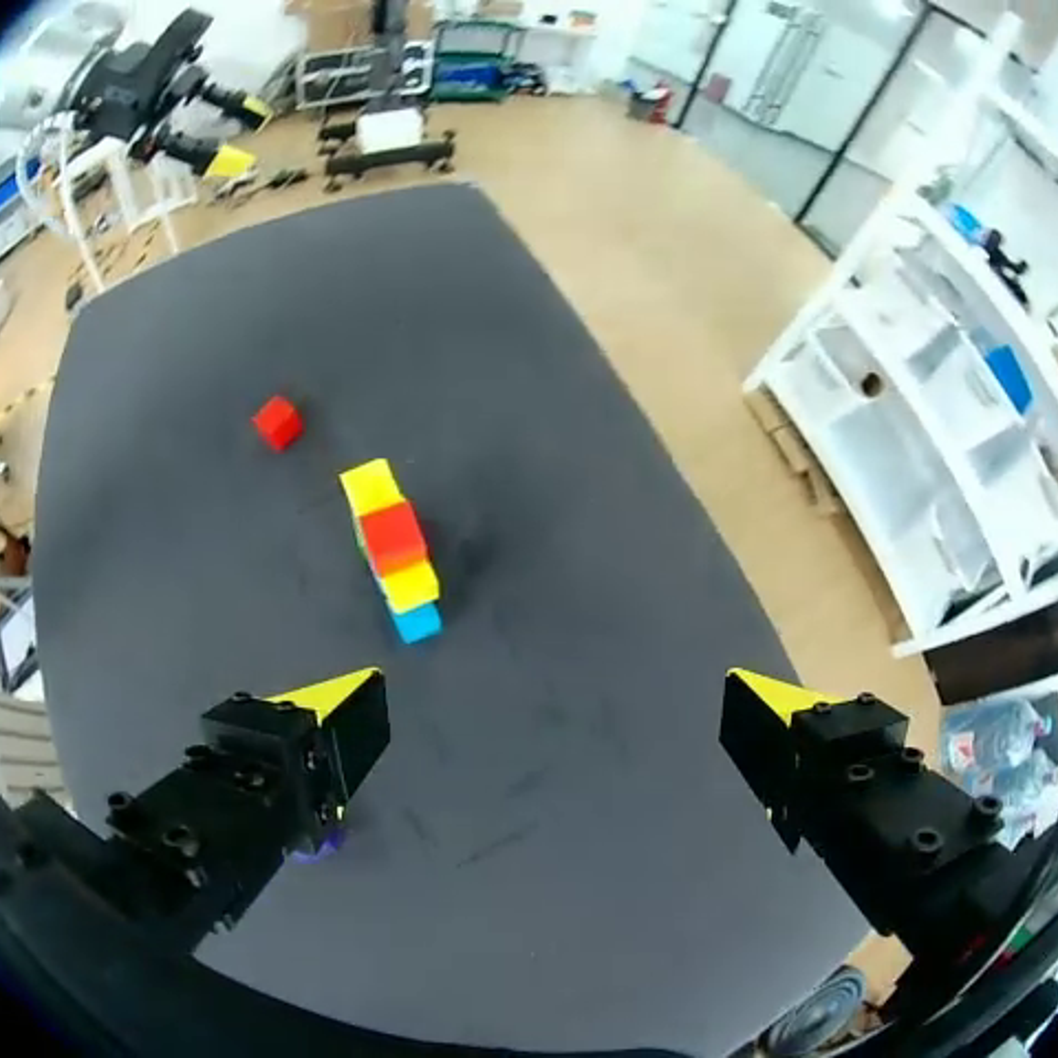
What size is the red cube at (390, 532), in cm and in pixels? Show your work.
Actual span ≈ 3.4 cm
Opposite edges: (381, 509), (403, 567)
Span in pixels = √((403 − 381)² + (567 − 509)²) = 62 px
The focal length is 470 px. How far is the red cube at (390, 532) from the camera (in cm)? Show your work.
Distance = focal length × actual span / span in pixels = 470 × 3.4 / 62 = 25.8 cm
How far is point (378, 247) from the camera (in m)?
0.49
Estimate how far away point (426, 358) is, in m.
0.43
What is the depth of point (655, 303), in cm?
171.7
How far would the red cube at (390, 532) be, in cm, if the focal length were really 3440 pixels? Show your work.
Distance = focal length × actual span / span in pixels = 3440 × 3.4 / 62 = 188.6 cm
